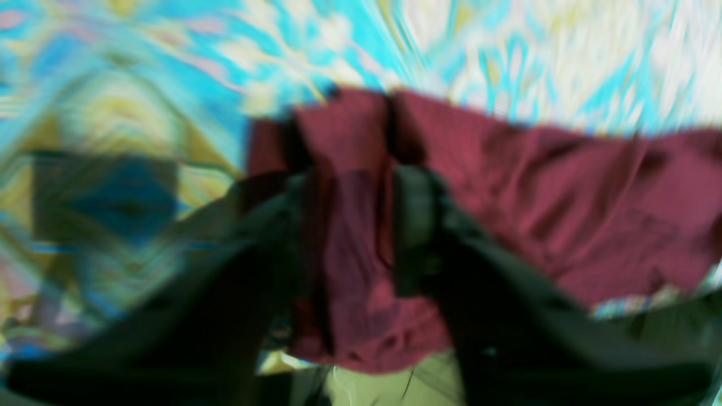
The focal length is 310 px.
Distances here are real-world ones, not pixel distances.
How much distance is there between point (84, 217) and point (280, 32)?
0.11m

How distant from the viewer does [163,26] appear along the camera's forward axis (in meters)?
0.11

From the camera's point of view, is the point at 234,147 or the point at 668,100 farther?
the point at 668,100

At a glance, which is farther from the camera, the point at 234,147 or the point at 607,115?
the point at 607,115

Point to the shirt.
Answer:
(564, 197)

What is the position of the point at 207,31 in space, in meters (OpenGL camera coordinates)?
(-0.061, 0.068, -0.118)

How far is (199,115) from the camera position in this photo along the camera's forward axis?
4.83 inches

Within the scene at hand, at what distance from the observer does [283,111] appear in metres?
0.13

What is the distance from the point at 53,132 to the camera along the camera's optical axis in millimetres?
107

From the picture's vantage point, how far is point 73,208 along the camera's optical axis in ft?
0.37

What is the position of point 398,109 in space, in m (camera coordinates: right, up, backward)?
(0.015, 0.046, -0.144)

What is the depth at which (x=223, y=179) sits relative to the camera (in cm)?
13.1

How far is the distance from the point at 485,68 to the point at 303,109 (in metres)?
0.11

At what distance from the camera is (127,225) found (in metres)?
0.12

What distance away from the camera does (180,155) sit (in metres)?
0.12

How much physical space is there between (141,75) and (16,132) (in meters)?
0.04

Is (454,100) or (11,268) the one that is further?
(454,100)

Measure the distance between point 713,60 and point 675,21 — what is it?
8.1 cm
